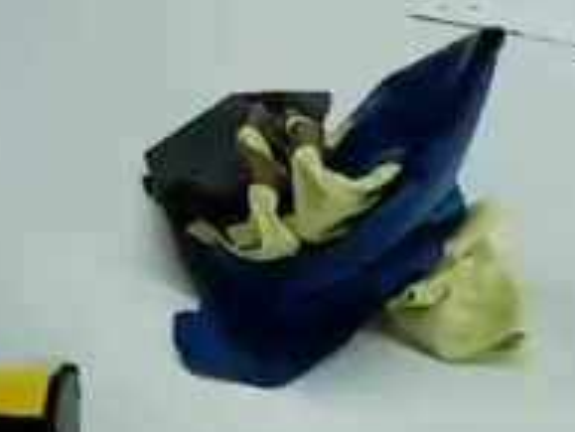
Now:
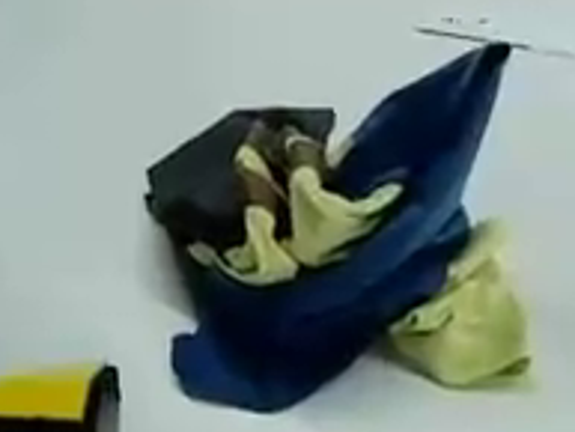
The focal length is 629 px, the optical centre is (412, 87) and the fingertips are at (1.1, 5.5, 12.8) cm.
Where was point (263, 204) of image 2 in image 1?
[266, 182]
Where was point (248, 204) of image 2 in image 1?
[251, 182]
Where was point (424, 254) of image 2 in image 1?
[421, 232]
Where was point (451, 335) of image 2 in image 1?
[447, 310]
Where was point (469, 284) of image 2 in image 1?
[464, 262]
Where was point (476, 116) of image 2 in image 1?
[472, 99]
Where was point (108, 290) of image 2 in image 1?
[105, 271]
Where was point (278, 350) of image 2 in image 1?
[279, 325]
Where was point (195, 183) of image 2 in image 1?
[195, 164]
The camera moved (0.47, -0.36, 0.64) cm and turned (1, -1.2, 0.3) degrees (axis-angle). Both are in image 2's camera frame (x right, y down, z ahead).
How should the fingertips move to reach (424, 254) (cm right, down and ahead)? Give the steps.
Match in image 1: (421, 232)
Lens distortion: small
Corrected for the turn = (421, 232) rotated by (-1, 1.2, -0.3) degrees = (435, 244)
Parallax in x = 435 − 424 = 11 px
Pixels from centre = 435 − 412 = 23 px
Depth = (focal length × move right − pixels from centre × move ahead) / parallax = (629 × 0.47 − 23 × 0.64) / 11 = (295.63 − 14.72) / 11 = 280.91 / 11 = 25.5 cm
Right of the camera = (x − centre x) × depth / focal length = (424 − 412) × 25.5 / 629 = 0.5 cm
Down from the camera = (y − centre y) × depth / focal length = (254 − 87) × 25.5 / 629 = 6.8 cm
Offset = (right, down, depth) − fingertips = (0.5, 6.8, 25.5) − (1.1, 5.5, 12.8) = (-0.6, 1.3, 12.7) cm
Would the fingertips close on that exact spot? no
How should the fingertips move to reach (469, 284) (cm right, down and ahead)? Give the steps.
Match in image 1: (464, 262)
Lens distortion: too large to triangulate
Estimated depth ≈ 27.7 cm
Right of the camera ≈ 2.6 cm
Down from the camera ≈ 9.0 cm
Offset = (right, down, depth) − fingertips = (2.6, 9.0, 27.7) − (1.1, 5.5, 12.8) = (1.5, 3.5, 14.9) cm
Would the fingertips close on that exact spot? no
